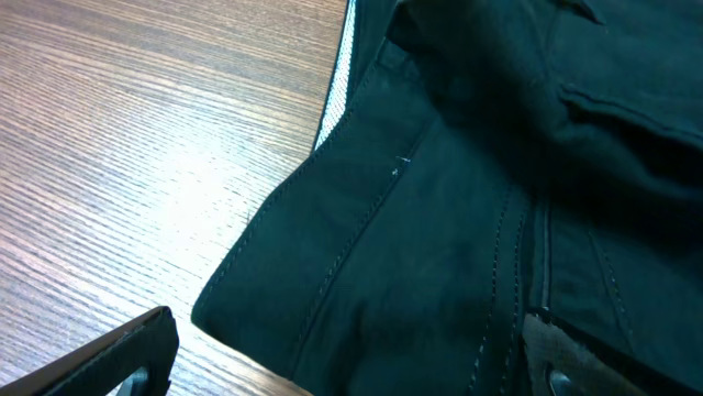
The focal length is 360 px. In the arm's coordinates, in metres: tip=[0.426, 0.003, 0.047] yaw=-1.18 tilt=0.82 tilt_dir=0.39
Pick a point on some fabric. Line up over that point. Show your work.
Fabric: at (491, 197)
Where the gripper would land: (348, 328)
Offset right in the picture ≈ 0.067 m
Offset up in the picture ≈ 0.059 m
Picture right, in the arm's axes = (cos(yaw), sin(yaw)) = (cos(-1.18), sin(-1.18)) = (0.381, -0.925)
Picture up, in the arm's axes = (-sin(yaw), cos(yaw)) = (0.925, 0.381)
Move = offset right × picture right + offset up × picture up = 0.067 × (0.381, -0.925) + 0.059 × (0.925, 0.381) = (0.080, -0.039) m
New position = tip + move = (0.426, 0.003) + (0.080, -0.039) = (0.506, -0.036) m
Distance to move = √(0.080² + (-0.039)²) = 0.089 m
Already lined up (within 0.02 m)? 0.089 ≥ 0.02, so no
